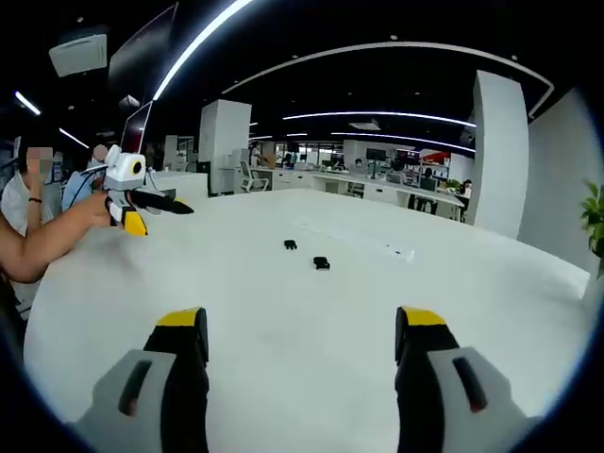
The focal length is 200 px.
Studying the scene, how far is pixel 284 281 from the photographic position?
246mm

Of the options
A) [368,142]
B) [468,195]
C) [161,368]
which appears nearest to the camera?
[161,368]

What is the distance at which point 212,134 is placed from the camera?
4.165 m

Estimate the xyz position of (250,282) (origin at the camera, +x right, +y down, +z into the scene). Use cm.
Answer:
(-6.4, 7.3, 23.8)

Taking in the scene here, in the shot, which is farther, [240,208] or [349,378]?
[240,208]

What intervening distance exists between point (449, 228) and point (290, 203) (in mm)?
585

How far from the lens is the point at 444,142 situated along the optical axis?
13.627 feet

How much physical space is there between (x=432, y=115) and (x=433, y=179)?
63.09 inches

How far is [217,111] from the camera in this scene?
156.22 inches

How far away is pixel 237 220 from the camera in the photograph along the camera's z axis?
1.573 feet

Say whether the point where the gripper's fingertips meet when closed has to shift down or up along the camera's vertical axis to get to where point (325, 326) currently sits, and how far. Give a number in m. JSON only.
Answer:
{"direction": "down", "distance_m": 0.043}

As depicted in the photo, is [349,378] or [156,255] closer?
[349,378]

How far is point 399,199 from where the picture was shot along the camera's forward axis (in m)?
2.152

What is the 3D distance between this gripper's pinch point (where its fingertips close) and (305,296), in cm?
9.6

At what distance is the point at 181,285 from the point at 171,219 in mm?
322

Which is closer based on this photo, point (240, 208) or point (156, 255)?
point (156, 255)

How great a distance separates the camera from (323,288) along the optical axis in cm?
23.8

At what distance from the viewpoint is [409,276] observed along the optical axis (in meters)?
0.267

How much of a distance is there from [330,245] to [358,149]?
5131mm

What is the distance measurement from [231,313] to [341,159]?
5145 millimetres

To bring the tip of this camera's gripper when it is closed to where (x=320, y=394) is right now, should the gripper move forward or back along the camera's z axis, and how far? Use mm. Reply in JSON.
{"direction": "back", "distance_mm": 25}

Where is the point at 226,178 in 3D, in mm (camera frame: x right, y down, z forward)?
(-1830, -1123, 4526)

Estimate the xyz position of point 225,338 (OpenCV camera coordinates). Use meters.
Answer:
(-0.068, 0.101, 0.147)

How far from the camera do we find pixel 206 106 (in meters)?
4.219

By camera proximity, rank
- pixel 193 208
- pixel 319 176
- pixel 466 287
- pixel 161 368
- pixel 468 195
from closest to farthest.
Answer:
1. pixel 161 368
2. pixel 466 287
3. pixel 193 208
4. pixel 319 176
5. pixel 468 195

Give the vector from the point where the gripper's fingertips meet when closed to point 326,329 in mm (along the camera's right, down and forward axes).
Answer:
(12, 45, 42)

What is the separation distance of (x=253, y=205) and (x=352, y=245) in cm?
39.2
